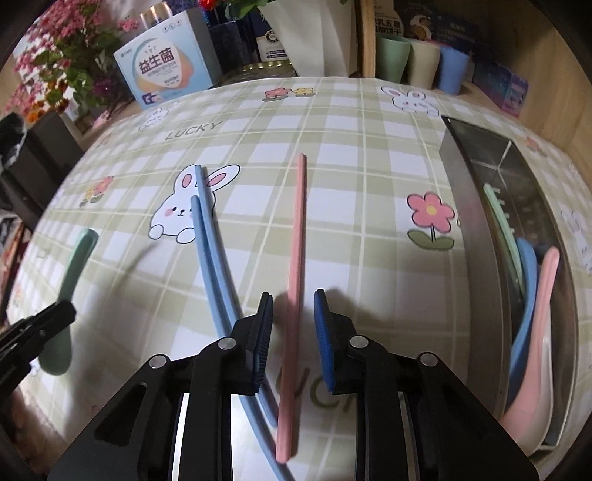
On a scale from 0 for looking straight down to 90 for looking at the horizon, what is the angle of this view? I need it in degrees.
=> 32°.
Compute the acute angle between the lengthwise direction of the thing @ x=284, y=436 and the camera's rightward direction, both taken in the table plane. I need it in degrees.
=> 87°.
